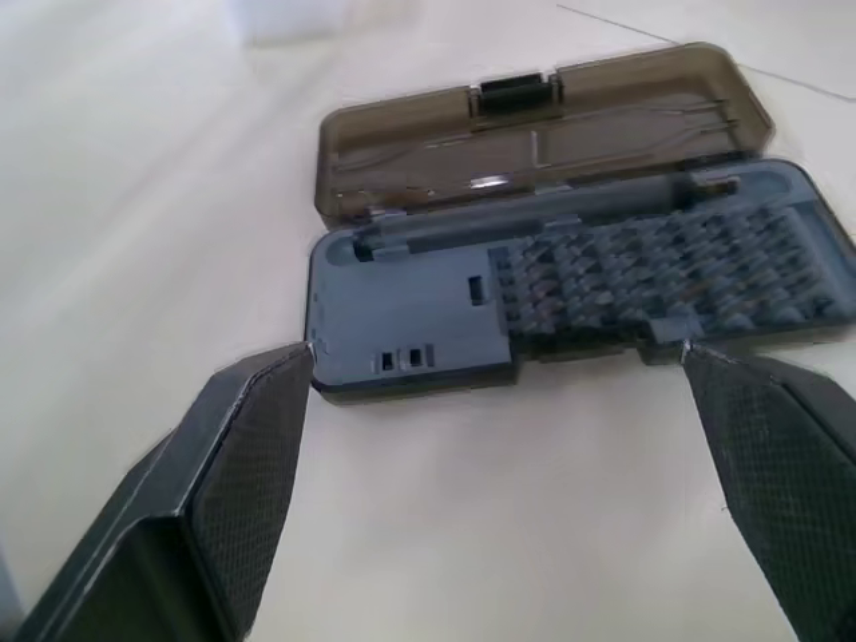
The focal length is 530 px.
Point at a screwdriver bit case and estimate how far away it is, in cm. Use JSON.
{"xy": [593, 207], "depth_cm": 22.3}
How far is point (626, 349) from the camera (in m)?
0.200
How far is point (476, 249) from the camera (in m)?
0.221
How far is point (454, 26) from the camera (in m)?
0.342
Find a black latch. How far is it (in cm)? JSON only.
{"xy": [522, 92], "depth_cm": 27.5}
